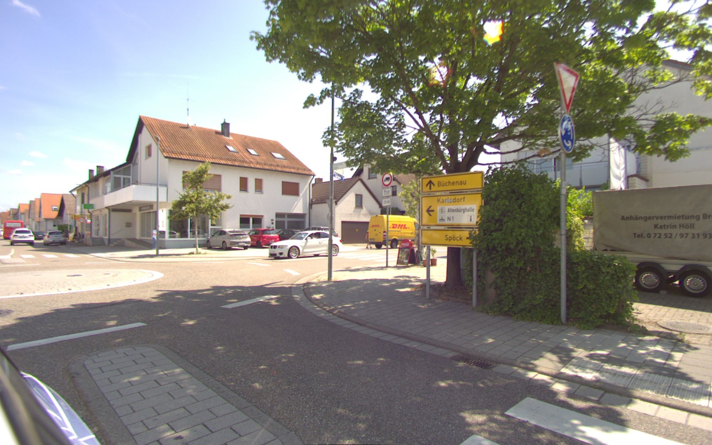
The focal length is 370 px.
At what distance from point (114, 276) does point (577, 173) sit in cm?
2041

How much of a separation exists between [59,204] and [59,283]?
3439 inches

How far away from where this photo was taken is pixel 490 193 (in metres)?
6.50

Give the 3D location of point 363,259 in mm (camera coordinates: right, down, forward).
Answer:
(702, 2030, 20436)

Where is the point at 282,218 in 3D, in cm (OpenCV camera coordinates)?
(-630, -27, 3432)

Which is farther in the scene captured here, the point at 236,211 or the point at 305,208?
the point at 305,208

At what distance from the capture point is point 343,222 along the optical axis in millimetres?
34057

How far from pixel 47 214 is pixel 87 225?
4526 centimetres

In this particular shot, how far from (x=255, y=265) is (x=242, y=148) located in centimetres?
2161

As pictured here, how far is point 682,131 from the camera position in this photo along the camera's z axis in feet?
20.3

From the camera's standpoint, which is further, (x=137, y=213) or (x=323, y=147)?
(x=137, y=213)

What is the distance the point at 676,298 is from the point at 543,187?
4311 millimetres

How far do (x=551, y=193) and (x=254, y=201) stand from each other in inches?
1120

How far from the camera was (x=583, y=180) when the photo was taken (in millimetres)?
18512

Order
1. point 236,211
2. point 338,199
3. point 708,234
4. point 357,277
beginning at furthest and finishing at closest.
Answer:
point 338,199, point 236,211, point 357,277, point 708,234

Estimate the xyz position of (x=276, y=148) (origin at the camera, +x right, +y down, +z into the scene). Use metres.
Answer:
(-7.92, -7.61, 39.61)

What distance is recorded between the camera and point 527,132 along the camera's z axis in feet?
27.6

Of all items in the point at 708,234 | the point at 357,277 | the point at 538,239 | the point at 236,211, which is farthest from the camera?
the point at 236,211

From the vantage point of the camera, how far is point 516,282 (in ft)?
21.8

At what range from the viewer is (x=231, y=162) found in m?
30.9

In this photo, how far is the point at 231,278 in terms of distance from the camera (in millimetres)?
11701

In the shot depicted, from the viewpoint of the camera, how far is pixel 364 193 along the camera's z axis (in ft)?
118
